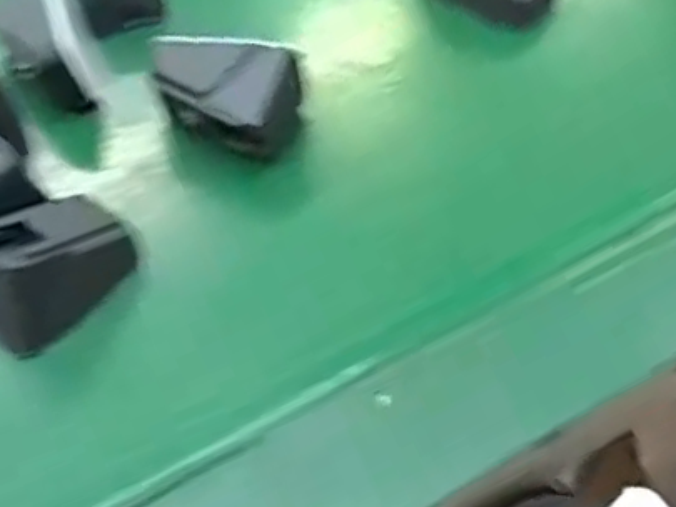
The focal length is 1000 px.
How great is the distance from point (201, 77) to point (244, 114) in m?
0.03

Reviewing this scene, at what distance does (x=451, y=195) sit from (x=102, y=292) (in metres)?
0.97

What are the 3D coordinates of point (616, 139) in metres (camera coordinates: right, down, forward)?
(0.352, -0.144, 1.283)

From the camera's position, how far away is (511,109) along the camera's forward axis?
1.31 m

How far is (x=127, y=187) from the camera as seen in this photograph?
17.36 inches

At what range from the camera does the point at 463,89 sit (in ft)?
4.33

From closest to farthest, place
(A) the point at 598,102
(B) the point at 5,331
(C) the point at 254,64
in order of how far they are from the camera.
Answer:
(B) the point at 5,331 → (C) the point at 254,64 → (A) the point at 598,102

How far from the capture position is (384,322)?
4.065 ft

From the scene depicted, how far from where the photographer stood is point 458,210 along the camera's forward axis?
1.36 meters

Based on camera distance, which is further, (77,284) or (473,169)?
(473,169)

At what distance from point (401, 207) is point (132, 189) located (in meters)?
0.94

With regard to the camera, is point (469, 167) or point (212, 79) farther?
point (469, 167)

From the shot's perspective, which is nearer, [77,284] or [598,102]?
[77,284]

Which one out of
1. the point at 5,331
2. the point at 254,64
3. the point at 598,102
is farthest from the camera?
the point at 598,102

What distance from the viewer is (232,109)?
427 millimetres

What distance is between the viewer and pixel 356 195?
1.35 meters

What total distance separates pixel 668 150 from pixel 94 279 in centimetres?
99.9

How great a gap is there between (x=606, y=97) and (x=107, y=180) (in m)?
0.95

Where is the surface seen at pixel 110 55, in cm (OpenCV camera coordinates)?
(-11.6, -10.1, 50.8)

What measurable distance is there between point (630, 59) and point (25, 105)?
3.098ft

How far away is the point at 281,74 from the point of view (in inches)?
17.17

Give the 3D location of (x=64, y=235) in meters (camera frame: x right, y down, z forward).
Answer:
(-0.108, -0.007, 0.389)

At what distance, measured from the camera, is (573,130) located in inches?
50.98
